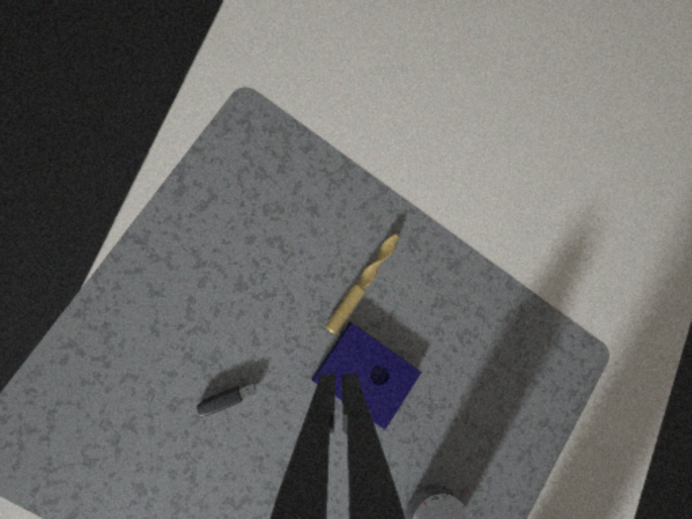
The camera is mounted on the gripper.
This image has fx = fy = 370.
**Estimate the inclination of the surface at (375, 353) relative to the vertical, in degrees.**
90 degrees

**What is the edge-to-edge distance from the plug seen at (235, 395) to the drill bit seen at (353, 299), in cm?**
7 cm

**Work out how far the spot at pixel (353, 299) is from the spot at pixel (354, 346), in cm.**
4 cm

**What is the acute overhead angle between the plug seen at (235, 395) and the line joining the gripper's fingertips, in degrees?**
20 degrees

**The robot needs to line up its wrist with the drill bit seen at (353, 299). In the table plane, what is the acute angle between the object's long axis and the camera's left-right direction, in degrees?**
54 degrees

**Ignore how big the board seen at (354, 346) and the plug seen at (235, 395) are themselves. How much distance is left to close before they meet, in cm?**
4 cm

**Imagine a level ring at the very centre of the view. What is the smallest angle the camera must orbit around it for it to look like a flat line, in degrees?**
79 degrees

